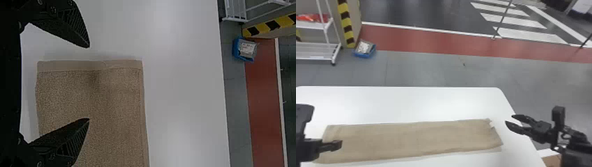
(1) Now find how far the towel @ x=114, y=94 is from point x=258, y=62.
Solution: 94.3 inches
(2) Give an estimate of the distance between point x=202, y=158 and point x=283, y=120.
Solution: 112.5 inches
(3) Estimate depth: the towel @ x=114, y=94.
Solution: 10.4 inches
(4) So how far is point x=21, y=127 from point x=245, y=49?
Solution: 79.6 inches
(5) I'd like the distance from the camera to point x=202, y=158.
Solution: 14.3 inches
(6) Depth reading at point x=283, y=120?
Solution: 92.8 inches
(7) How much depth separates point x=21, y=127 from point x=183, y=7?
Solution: 5.4 inches
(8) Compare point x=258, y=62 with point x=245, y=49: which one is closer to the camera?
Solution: Point x=245, y=49
